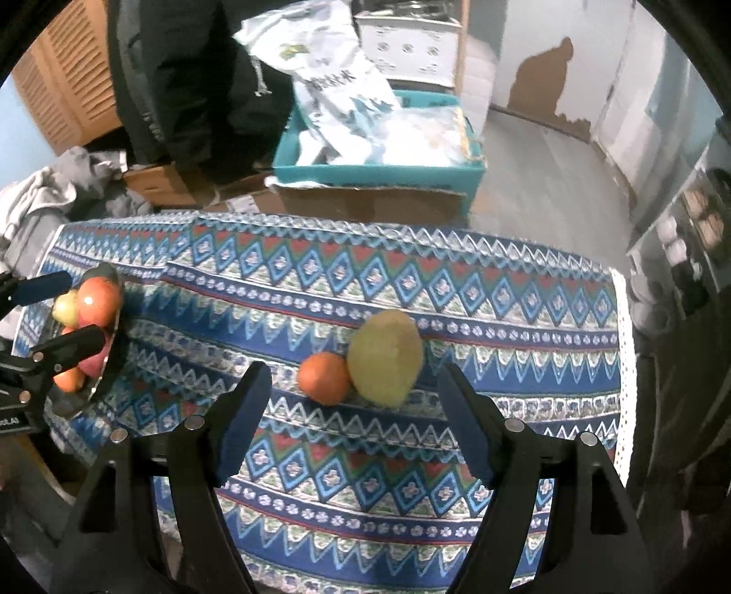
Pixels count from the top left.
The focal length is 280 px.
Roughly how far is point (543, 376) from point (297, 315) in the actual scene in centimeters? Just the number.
27.3

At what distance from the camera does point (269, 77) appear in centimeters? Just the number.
39.2

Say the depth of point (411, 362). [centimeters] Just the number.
21.3

